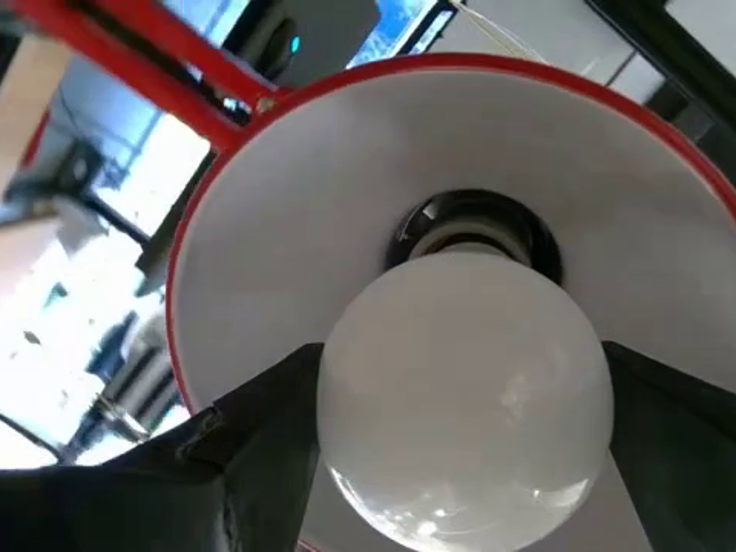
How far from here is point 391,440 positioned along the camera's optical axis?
8.4 centimetres

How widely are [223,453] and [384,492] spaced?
0.109 ft

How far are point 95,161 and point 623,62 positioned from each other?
275.4cm

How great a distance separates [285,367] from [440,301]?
3.1cm

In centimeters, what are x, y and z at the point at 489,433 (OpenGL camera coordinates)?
(2.1, -2.6, -8.2)

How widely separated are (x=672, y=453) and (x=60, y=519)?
0.254 ft

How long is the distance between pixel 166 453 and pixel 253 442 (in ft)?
0.035

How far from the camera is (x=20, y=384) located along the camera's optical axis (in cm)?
294.2

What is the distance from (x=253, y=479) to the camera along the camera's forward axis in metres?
0.069

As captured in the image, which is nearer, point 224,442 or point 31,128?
point 224,442

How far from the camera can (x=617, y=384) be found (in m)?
0.087

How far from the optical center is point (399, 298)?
0.091 m

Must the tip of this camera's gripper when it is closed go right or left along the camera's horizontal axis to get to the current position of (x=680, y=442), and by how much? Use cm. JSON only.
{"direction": "right", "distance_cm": 2.5}

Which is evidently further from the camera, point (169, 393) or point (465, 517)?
point (169, 393)

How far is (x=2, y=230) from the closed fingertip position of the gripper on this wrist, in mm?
1046

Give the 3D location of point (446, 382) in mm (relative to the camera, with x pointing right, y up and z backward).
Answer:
(14, -18, -84)

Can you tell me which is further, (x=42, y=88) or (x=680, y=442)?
(x=42, y=88)

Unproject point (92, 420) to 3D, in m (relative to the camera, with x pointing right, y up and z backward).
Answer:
(-1.431, -0.759, -2.739)

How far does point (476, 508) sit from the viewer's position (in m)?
0.081

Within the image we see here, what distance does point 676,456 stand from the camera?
0.070 m

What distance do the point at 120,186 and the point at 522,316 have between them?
2975mm

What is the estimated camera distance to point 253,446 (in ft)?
0.224

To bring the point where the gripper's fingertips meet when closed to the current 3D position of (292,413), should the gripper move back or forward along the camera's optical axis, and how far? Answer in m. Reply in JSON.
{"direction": "back", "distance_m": 0.026}

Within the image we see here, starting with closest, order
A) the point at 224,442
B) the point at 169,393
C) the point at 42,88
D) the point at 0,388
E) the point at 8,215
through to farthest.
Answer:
the point at 224,442 < the point at 42,88 < the point at 8,215 < the point at 169,393 < the point at 0,388

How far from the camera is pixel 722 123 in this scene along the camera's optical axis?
19.49 inches

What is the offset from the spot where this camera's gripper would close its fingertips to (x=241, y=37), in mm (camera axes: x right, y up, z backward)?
(-237, 431, -772)

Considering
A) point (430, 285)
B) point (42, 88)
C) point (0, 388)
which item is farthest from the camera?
point (0, 388)
